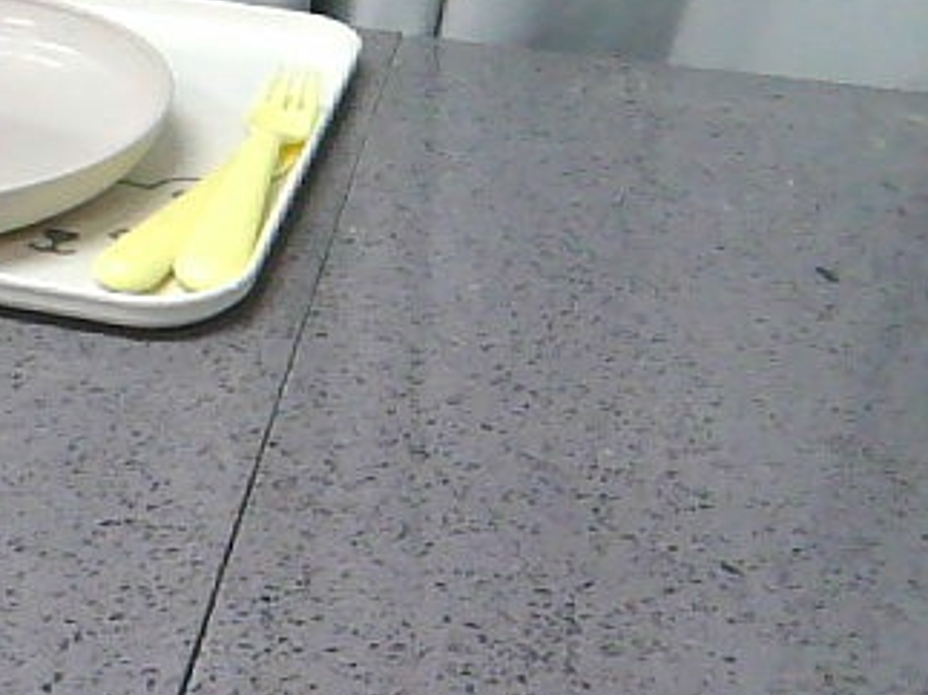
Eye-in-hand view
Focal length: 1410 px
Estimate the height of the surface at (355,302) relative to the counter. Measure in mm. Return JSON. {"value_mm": 0}
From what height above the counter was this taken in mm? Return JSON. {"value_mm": 227}
